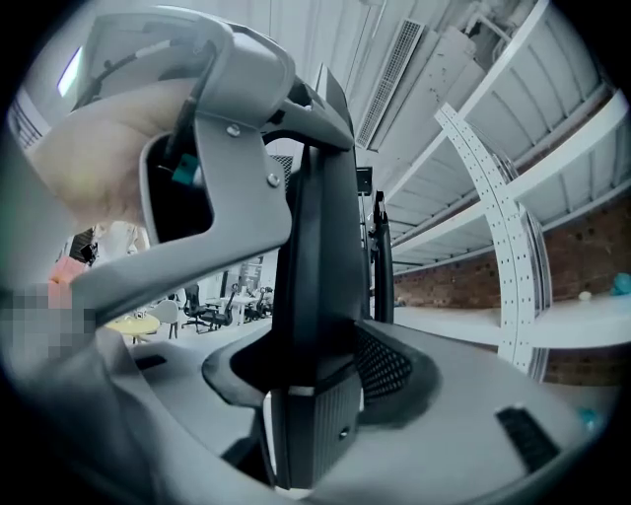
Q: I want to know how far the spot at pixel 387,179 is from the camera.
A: That's 6.9 ft.
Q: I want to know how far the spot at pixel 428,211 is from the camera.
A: Roughly 3.7 ft from the viewpoint.
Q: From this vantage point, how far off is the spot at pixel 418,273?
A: The depth is 4.6 ft.
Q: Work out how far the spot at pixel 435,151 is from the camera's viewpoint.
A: Looks like 1.9 ft.
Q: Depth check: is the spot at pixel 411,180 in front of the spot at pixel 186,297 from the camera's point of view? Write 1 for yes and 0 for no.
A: 1
